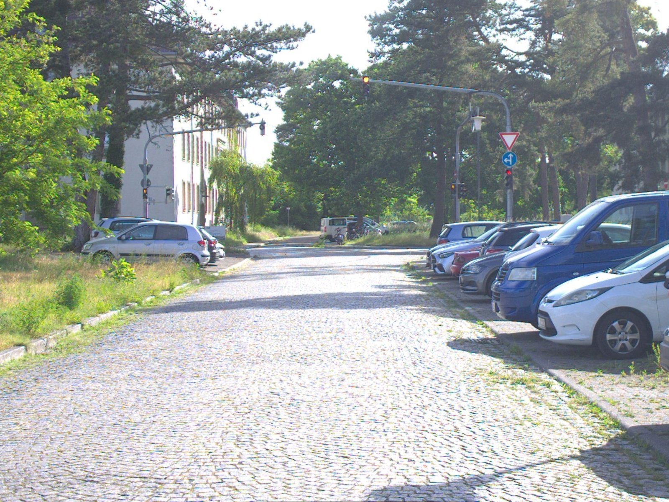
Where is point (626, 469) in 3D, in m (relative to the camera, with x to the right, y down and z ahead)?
(1.91, 1.41, 9.35)

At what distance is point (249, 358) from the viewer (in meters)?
15.8

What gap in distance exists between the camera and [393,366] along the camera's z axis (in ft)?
50.4

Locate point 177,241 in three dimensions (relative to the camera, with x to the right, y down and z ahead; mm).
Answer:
(-4576, -273, 41887)

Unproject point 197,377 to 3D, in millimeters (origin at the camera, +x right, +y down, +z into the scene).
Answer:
(-1341, 1235, 14047)

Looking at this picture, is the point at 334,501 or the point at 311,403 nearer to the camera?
the point at 334,501

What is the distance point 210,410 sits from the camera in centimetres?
1134

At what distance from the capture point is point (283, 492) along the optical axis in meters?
8.07

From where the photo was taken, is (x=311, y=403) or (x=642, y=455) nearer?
(x=642, y=455)

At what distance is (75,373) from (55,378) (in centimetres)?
45

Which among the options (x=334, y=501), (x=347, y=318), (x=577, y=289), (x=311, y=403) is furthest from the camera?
(x=347, y=318)

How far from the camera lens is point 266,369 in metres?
14.8

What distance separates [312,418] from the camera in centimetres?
1094

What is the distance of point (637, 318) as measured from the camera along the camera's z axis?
16.3 meters

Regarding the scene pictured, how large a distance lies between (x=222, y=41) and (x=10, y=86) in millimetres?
23323

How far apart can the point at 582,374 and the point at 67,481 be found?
768 cm

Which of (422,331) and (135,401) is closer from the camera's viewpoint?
(135,401)

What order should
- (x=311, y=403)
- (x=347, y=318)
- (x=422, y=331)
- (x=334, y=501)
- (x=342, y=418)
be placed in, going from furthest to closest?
1. (x=347, y=318)
2. (x=422, y=331)
3. (x=311, y=403)
4. (x=342, y=418)
5. (x=334, y=501)

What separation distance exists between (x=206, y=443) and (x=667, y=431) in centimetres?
354

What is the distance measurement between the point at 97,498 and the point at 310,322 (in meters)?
13.1

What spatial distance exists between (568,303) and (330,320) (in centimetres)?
548

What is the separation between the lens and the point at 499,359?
16638 millimetres

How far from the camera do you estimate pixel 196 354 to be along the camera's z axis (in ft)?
53.3
